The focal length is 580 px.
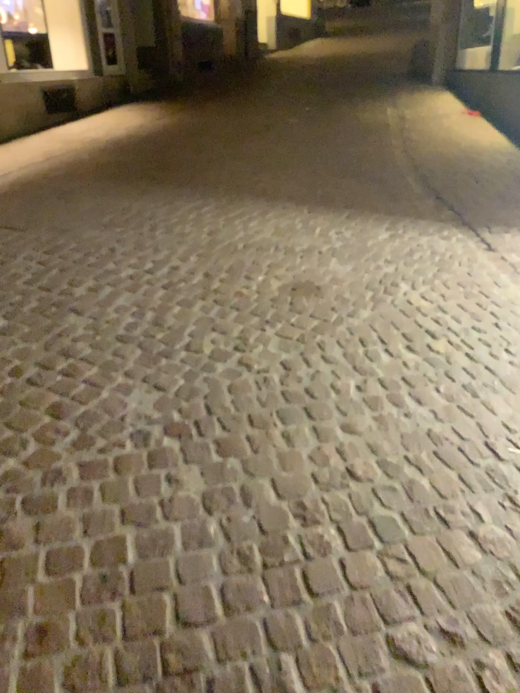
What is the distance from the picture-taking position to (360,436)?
76.5 inches

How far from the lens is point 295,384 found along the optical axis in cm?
218

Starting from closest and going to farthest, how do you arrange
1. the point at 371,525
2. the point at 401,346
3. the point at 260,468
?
the point at 371,525 → the point at 260,468 → the point at 401,346

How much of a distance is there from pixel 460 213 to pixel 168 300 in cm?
243

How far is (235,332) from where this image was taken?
2.50 meters

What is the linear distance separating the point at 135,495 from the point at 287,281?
162 centimetres

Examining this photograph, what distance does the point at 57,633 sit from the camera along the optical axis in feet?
4.25

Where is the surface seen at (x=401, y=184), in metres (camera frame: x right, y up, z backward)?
(1.15, 1.26, -4.72)

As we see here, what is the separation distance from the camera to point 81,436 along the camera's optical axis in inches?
73.5

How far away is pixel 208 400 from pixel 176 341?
439mm

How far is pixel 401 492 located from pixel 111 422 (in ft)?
3.12

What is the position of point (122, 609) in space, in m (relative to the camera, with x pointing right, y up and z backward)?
(-0.32, -0.63, -1.35)

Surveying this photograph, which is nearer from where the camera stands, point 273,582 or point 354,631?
point 354,631

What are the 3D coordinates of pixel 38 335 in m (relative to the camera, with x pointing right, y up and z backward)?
(-0.92, 0.01, -2.41)

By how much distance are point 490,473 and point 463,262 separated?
71.3 inches

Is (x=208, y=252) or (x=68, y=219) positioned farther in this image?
(x=68, y=219)

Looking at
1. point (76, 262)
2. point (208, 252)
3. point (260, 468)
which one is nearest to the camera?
point (260, 468)

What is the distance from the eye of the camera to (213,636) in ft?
4.32

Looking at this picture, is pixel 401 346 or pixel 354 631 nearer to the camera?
pixel 354 631

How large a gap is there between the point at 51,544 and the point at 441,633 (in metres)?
0.98

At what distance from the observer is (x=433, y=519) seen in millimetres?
1648

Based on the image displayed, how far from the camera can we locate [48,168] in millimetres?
4984

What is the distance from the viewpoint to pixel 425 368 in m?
2.33
